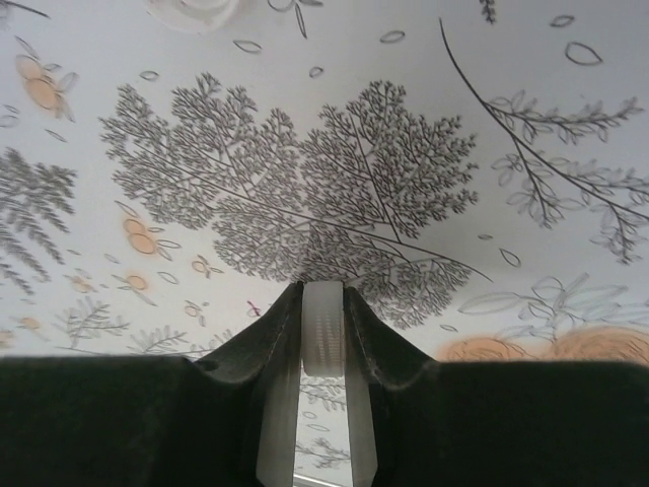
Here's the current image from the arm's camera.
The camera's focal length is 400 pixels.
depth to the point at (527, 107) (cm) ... 10.0
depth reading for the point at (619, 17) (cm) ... 8.6
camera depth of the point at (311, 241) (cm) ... 13.9
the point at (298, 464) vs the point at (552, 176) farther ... point at (298, 464)
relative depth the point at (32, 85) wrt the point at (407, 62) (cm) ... 2.7
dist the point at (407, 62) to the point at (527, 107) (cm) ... 3.2
